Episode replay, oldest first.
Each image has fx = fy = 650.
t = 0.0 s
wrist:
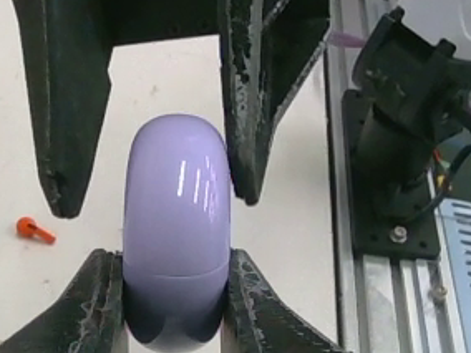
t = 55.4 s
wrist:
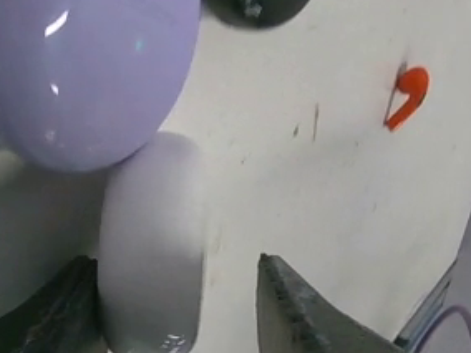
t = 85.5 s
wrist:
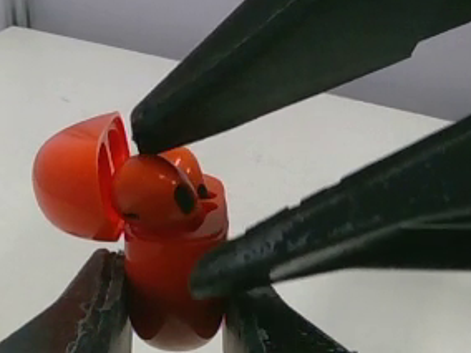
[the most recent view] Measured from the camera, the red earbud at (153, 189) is 0.116 metres away.
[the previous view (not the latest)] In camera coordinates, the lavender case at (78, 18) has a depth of 0.096 metres.
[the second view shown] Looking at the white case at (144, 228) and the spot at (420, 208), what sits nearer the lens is the white case at (144, 228).
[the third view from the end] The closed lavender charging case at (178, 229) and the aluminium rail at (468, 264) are 0.468 metres apart.
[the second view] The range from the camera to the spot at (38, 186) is 0.125 metres.
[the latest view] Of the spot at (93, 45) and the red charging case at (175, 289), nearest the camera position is the red charging case at (175, 289).
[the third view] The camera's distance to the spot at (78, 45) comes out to 0.861 metres.
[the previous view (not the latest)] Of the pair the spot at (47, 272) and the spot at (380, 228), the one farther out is the spot at (380, 228).
